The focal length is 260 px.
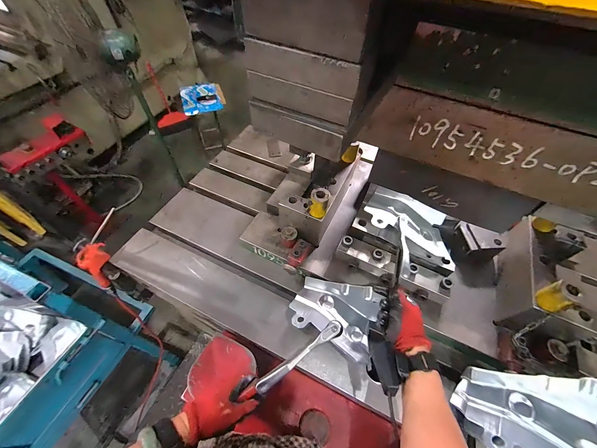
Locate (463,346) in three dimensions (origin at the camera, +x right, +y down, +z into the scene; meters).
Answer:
(0.351, 0.261, 0.549)

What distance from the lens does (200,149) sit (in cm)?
213.3

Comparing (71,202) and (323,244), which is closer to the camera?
(323,244)

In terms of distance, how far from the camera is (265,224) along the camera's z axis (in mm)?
683

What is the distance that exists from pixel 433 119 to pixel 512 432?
19.44 inches

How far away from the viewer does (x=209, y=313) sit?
1.981ft

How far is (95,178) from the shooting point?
1.599 metres

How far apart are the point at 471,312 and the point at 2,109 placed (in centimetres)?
188.1

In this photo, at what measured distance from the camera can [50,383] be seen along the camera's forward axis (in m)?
0.616

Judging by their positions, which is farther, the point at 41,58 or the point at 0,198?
the point at 41,58

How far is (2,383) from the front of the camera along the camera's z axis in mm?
692

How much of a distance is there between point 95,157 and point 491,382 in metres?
2.211

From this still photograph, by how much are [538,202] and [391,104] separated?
0.258 meters

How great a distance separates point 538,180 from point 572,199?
0.044 meters

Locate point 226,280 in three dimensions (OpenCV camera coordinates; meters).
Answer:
(-0.178, 0.139, 0.634)

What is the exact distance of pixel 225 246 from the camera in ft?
2.218

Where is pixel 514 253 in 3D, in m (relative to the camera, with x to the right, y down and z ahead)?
(0.502, 0.068, 0.598)

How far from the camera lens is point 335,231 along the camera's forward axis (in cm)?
67.1

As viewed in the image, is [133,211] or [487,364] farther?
[133,211]

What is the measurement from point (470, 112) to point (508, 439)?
490mm

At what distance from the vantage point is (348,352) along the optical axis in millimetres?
500

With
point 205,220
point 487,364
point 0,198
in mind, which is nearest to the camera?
point 0,198

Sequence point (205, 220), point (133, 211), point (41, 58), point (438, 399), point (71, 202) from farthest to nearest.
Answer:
1. point (133, 211)
2. point (71, 202)
3. point (41, 58)
4. point (205, 220)
5. point (438, 399)
